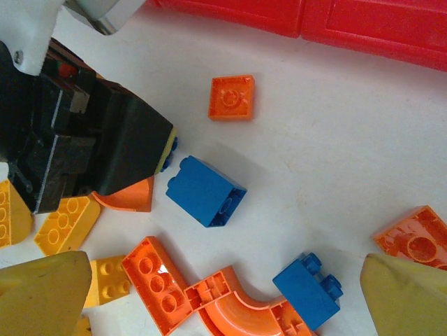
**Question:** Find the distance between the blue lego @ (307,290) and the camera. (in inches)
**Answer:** 5.7

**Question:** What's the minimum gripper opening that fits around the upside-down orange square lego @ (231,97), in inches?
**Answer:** 1.3

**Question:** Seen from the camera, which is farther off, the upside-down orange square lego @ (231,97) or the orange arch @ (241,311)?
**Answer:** upside-down orange square lego

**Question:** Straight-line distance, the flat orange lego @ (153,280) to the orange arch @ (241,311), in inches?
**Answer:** 2.7

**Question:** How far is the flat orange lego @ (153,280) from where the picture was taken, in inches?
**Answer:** 7.9

